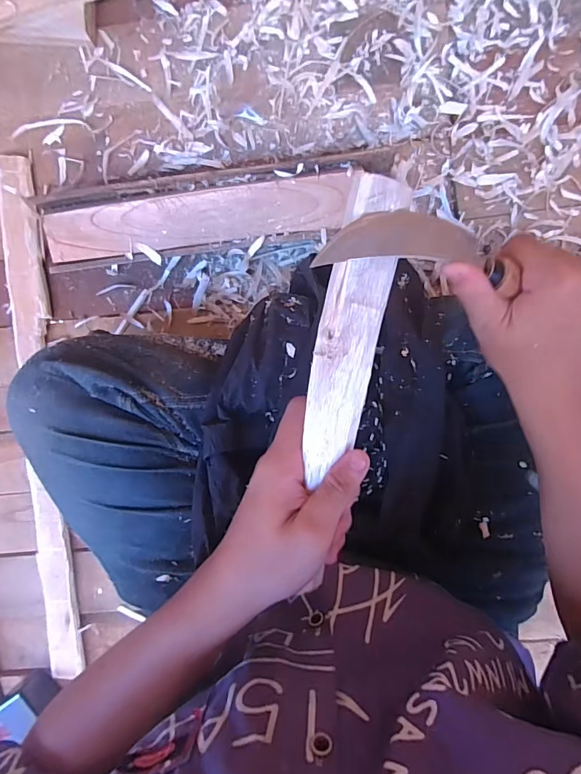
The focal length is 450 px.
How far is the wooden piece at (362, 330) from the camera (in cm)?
25.1
